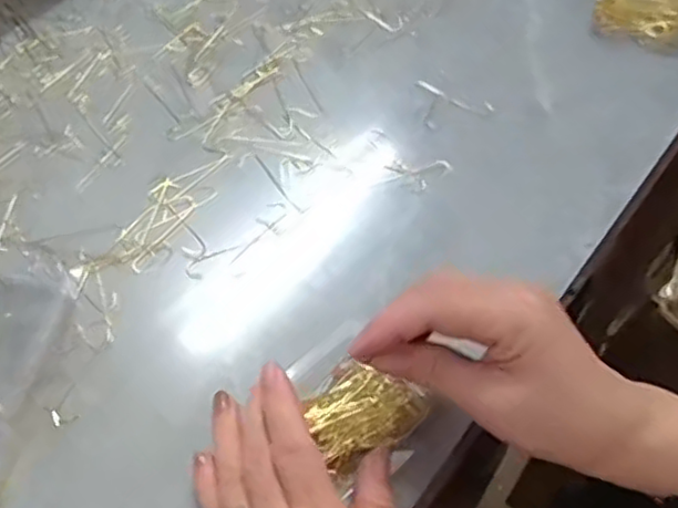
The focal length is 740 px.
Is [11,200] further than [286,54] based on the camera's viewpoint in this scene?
No

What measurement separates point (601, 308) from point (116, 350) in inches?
14.23

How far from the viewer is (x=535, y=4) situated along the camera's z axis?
25.19 inches

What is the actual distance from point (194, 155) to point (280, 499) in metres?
0.267

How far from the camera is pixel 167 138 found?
0.511 m

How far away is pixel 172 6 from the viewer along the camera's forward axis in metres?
0.609

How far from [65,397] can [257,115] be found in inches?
9.61

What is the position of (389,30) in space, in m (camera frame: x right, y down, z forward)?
(0.040, -0.182, 0.602)

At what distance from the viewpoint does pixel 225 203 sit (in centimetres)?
47.7

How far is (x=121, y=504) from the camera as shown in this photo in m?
0.359

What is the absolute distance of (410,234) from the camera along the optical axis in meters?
0.472

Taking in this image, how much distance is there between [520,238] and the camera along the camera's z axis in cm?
47.6

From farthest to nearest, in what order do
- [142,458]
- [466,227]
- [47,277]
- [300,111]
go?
1. [300,111]
2. [466,227]
3. [47,277]
4. [142,458]

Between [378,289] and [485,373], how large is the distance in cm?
11.8

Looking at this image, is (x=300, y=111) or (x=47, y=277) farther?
(x=300, y=111)

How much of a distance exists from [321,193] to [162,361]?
157 millimetres

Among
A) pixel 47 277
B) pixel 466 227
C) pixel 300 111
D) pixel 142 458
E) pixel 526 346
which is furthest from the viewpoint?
pixel 300 111

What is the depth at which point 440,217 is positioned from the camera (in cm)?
48.1

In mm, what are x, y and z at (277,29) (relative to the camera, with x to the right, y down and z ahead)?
(-50, -182, 594)

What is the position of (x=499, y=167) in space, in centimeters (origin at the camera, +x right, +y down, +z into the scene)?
(10.8, -5.9, 50.9)

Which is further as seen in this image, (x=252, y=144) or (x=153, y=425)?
(x=252, y=144)

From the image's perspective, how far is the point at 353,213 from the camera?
0.481 meters
